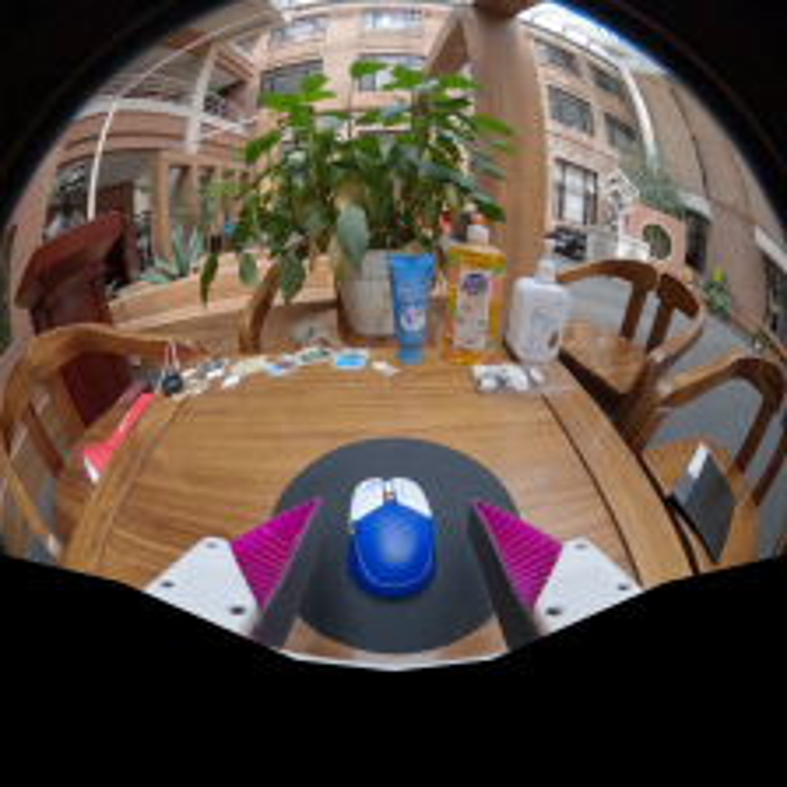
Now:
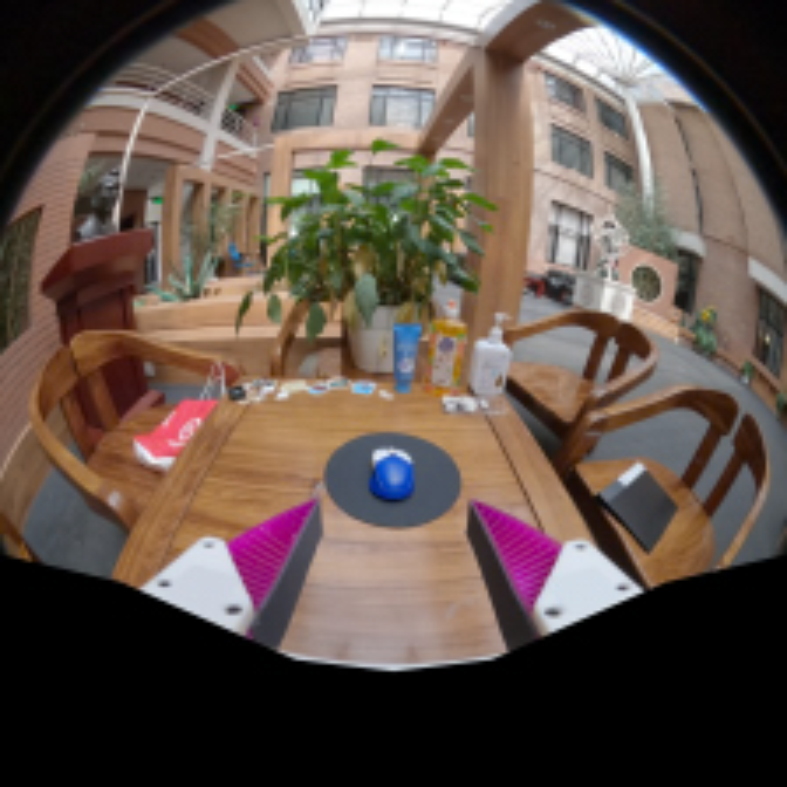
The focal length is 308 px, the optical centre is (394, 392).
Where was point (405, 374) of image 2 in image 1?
[413, 332]
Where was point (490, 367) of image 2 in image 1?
[541, 318]
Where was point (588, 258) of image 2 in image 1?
[596, 215]
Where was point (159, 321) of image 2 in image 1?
[145, 307]
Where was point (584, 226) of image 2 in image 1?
[590, 184]
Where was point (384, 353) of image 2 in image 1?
[385, 309]
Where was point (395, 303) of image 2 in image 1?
[394, 246]
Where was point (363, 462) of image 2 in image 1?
[340, 502]
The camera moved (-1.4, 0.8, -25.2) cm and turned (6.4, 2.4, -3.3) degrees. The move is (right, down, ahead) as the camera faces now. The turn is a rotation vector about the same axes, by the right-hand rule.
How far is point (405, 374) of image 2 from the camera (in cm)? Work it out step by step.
In image 1: (413, 332)
Lens distortion: small
Without the rotation = (413, 332) rotated by (-6.4, -2.4, 3.3) degrees = (402, 368)
Disparity in y = 368 - 374 = -6 px, too small to triangulate
Depth by eye ~ 70.0 cm
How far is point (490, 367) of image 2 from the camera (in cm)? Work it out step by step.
In image 1: (541, 318)
Lens distortion: too large to triangulate
Depth by eye ~ 68.8 cm
